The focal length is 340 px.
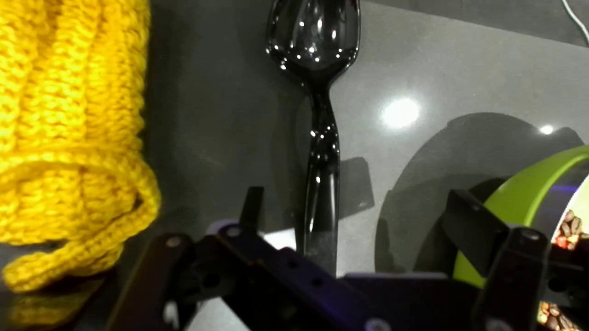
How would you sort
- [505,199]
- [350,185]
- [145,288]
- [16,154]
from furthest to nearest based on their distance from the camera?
1. [350,185]
2. [505,199]
3. [16,154]
4. [145,288]

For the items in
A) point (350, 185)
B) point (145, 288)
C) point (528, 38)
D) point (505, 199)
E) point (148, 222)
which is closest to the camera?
point (145, 288)

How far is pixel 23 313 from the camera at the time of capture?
15.0 centimetres

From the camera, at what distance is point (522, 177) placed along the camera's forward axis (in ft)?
0.618

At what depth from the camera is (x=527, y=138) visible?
0.259 meters

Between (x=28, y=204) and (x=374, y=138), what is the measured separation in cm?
18.7

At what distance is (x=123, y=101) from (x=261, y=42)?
0.088 meters

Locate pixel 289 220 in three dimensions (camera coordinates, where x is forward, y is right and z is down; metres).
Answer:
(0.202, -0.004, 0.033)

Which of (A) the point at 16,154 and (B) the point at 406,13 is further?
(B) the point at 406,13

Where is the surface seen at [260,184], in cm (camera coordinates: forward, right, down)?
(19.9, -2.0, 1.1)

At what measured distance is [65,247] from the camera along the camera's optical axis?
154 millimetres

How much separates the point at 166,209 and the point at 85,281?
4.9 cm

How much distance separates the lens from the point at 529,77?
0.263 meters

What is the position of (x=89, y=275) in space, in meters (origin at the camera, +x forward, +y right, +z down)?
(0.163, -0.099, 0.053)

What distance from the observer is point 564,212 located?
0.143 m

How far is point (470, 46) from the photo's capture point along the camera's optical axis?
249 mm

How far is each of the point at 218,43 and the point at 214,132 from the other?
0.172ft

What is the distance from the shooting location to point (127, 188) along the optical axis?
15.3cm

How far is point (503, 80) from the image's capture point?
255 millimetres

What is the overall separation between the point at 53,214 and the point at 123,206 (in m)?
0.028

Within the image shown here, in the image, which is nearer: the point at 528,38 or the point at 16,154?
the point at 16,154

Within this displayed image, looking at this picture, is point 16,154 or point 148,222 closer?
point 16,154

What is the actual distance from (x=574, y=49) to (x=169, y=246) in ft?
1.125
